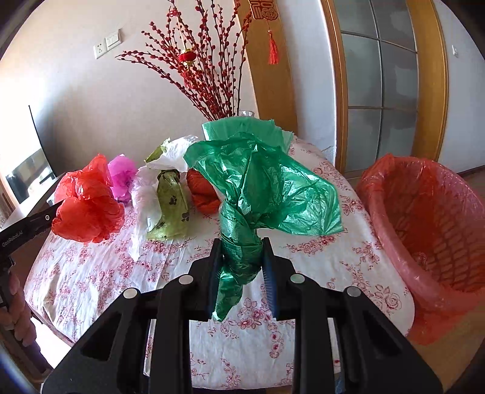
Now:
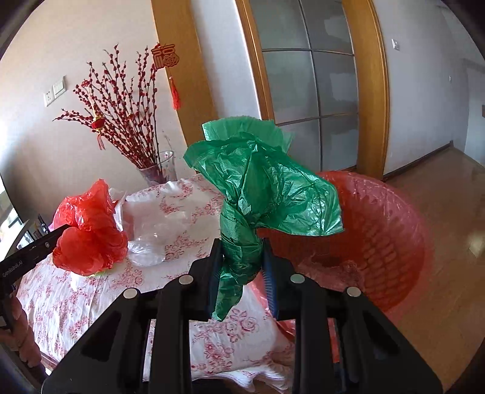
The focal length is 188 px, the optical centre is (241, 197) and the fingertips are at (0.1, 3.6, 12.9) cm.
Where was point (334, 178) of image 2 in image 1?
[419, 164]
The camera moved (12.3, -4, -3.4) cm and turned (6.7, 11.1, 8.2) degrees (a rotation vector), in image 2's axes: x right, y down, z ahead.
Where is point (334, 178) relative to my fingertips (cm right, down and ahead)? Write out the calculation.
In image 1: (419, 164)
Lens distortion: too large to triangulate
Depth ≈ 31.6 cm
Right of the camera ≈ 17.1 cm
Down from the camera ≈ -3.5 cm
Offset = (right, down, depth) - fingertips = (17.1, -3.5, 31.6) - (0.1, 3.6, 12.9) = (17.0, -7.1, 18.7) cm
Between the fingers? no
